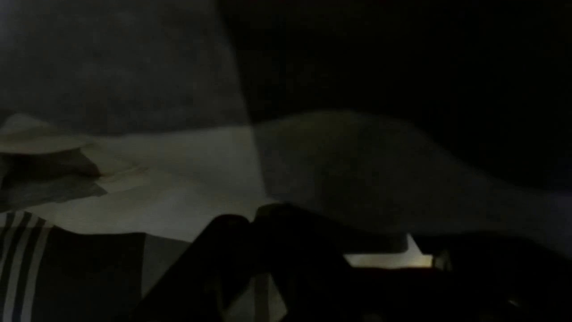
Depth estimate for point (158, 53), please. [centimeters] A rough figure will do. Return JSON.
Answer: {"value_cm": 5}
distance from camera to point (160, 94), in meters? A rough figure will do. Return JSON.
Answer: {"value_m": 0.06}
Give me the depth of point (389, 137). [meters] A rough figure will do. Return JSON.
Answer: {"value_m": 0.06}
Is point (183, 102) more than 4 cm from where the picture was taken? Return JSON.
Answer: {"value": true}
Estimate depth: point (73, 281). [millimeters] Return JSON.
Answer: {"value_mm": 206}
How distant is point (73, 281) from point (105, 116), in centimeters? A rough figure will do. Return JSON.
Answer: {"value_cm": 19}
